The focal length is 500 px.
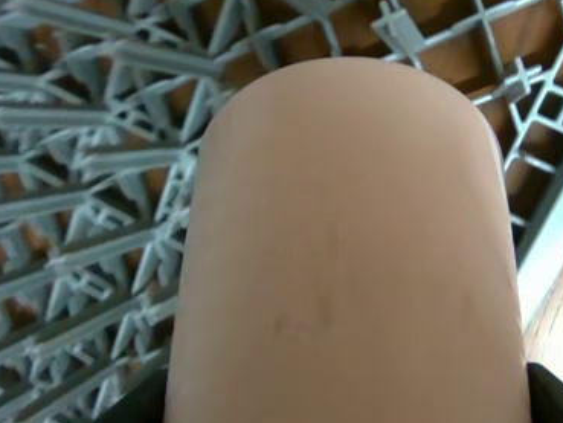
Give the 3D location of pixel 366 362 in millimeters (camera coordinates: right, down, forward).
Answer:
(12, 21, 68)

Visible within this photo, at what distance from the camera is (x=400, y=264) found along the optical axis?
0.074 metres

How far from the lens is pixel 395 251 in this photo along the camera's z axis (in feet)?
0.245

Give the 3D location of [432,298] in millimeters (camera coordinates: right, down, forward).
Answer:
(23, 13, 73)

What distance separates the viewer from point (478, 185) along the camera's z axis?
86mm

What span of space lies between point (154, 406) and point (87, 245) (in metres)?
0.269

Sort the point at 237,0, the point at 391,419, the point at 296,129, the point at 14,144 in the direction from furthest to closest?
the point at 14,144
the point at 237,0
the point at 296,129
the point at 391,419

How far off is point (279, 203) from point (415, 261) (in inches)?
0.93

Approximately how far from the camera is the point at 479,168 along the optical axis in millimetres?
89

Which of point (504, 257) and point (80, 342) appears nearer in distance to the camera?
point (504, 257)

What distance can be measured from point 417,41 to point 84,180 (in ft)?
0.725

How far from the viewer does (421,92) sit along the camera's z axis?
0.088 meters

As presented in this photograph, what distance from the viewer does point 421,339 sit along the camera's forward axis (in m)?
0.070

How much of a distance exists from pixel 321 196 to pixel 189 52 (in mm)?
237

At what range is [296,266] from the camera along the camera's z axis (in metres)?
0.076

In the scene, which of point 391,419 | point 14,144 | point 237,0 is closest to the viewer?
point 391,419

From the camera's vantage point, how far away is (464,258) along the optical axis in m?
0.078

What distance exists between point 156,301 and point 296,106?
0.271 metres

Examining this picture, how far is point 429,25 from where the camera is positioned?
9.95 inches

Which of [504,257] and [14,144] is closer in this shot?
[504,257]

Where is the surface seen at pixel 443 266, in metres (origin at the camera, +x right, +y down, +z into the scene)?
(0.026, 0.009, 0.076)

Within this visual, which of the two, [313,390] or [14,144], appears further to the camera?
[14,144]

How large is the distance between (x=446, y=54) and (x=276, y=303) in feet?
0.719
